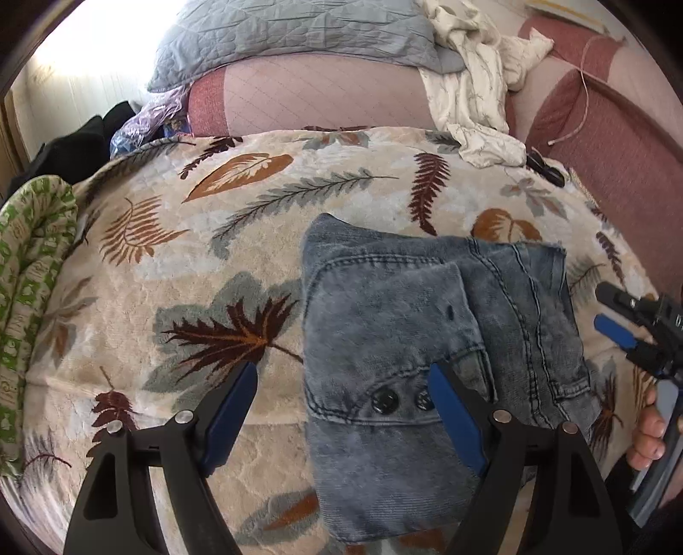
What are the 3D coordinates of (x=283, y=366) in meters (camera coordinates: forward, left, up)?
(0.187, 0.042, -0.053)

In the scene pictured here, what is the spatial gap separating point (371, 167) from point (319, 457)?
1.199ft

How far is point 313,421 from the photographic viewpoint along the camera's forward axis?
137mm

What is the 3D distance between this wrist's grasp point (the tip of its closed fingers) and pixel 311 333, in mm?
39

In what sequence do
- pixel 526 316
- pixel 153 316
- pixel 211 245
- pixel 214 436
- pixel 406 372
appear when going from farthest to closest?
1. pixel 211 245
2. pixel 153 316
3. pixel 526 316
4. pixel 406 372
5. pixel 214 436

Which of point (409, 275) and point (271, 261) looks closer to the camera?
point (409, 275)

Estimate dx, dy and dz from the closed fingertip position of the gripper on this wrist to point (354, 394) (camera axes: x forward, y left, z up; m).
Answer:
(0.002, -0.007, -0.018)

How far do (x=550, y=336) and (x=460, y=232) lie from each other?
0.170m

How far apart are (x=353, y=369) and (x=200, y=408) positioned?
0.278 ft

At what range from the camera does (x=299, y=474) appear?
0.141m

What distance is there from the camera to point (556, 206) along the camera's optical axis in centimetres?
34.7

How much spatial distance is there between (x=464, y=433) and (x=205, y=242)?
288 mm

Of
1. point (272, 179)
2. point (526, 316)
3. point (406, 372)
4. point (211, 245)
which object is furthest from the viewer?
point (272, 179)

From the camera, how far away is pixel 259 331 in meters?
0.204

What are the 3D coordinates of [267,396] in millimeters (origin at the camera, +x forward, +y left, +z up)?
(168, 51, -71)

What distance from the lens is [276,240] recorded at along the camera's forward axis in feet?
0.861

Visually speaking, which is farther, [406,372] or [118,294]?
[118,294]

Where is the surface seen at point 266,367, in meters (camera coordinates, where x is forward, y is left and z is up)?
(0.185, 0.056, -0.054)

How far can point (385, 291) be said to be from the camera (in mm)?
159

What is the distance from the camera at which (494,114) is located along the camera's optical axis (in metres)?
0.389

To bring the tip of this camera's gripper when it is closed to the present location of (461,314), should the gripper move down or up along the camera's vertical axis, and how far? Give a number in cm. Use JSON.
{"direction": "up", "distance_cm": 2.3}

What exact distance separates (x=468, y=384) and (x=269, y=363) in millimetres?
138

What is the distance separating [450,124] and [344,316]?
515mm

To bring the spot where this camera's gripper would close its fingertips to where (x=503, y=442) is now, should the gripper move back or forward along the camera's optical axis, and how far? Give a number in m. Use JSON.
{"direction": "back", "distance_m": 0.074}

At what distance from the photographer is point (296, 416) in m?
0.160

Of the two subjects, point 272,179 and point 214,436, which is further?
point 272,179

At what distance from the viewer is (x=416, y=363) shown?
0.449 feet
